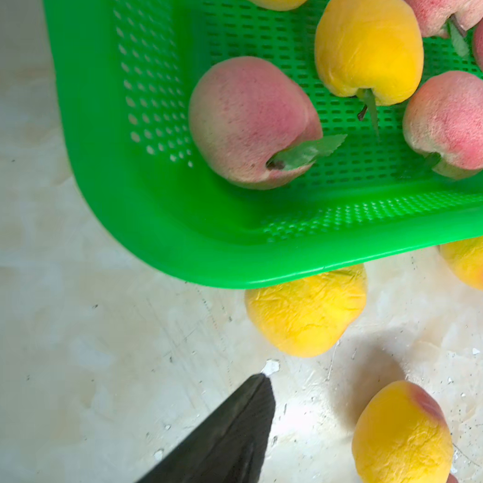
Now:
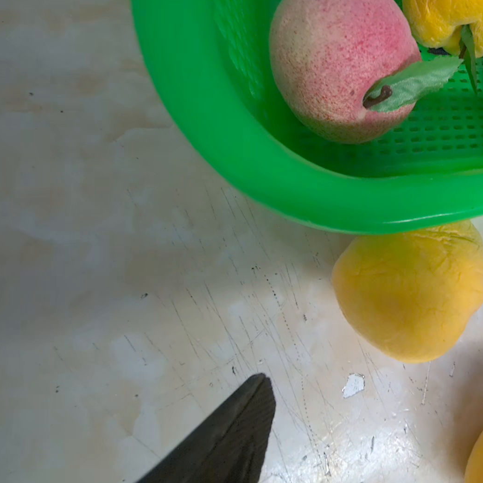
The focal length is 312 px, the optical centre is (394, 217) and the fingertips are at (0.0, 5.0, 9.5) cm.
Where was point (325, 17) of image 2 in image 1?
[226, 114]
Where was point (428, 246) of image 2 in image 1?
[310, 280]
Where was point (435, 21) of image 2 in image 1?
[339, 84]
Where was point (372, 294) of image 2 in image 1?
[267, 314]
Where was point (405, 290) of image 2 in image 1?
[290, 312]
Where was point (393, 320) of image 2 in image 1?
[282, 332]
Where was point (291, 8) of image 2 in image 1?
[201, 100]
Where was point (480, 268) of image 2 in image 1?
[353, 293]
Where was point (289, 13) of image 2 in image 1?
[200, 104]
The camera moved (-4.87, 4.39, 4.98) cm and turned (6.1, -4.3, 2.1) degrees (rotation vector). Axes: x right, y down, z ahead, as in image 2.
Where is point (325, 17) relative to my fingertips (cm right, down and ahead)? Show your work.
Same point in image 1: (226, 114)
Lens distortion: small
Corrected for the turn = (226, 114) rotated by (-6.1, 4.3, -2.1) degrees = (256, 158)
Parallax in y = 158 - 17 = 141 px
Pixels from centre = 158 - 217 = -59 px
Depth = (focal length * move down - pixels from centre * move ahead) / parallax = (312 * 4.39 - (-59) * 4.98) / 141 = (1369.68 - (-293.82)) / 141 = 1663.5 / 141 = 11.8 cm
Right of the camera: about -2.6 cm
Down from the camera: about -7.1 cm
From the fingertips = (right, down, depth) - fingertips = (-2.6, -7.1, 11.8) - (0.0, 5.0, 9.5) = (-2.6, -12.1, 2.3) cm
Would closing now pinch that exact spot? no
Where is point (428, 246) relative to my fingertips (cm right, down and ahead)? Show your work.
Same point in image 1: (310, 280)
Lens distortion: small
Corrected for the turn = (310, 280) rotated by (-6.1, 4.3, -2.1) degrees = (336, 317)
Parallax in x = 336 - 428 = -92 px
Pixels from centre = 336 - 394 = -58 px
Depth = (focal length * move right - pixels from centre * move ahead) / parallax = (312 * (-4.87) - (-58) * 4.98) / (-92) = (-1519.44 - (-288.84)) / (-92) = -1230.6 / (-92) = 13.4 cm
Right of the camera = (x - centre x) * depth / focal length = (428 - 394) * 13.4 / 312 = 1.5 cm
Down from the camera = (y - centre y) * depth / focal length = (246 - 217) * 13.4 / 312 = 1.2 cm
From the fingertips = (right, down, depth) - fingertips = (1.5, 1.2, 13.4) - (0.0, 5.0, 9.5) = (1.5, -3.8, 3.9) cm
Would closing now pinch that exact spot? no
